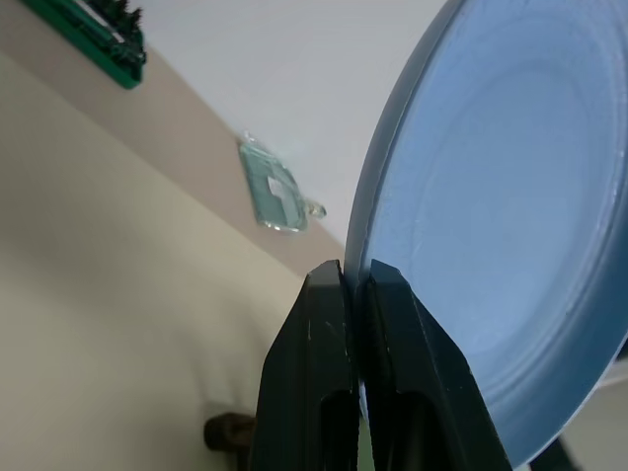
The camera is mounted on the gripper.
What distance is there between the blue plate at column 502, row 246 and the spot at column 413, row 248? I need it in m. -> It comes to 0.052 meters.
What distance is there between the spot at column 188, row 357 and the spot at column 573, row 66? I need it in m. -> It comes to 0.297 meters.
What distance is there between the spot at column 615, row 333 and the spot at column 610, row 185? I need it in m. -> It comes to 0.073 meters.
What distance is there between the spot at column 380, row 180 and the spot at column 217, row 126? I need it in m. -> It comes to 0.524 meters.
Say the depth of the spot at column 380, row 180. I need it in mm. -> I'd estimate 79 millimeters.
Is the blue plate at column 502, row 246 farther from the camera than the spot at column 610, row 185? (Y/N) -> N
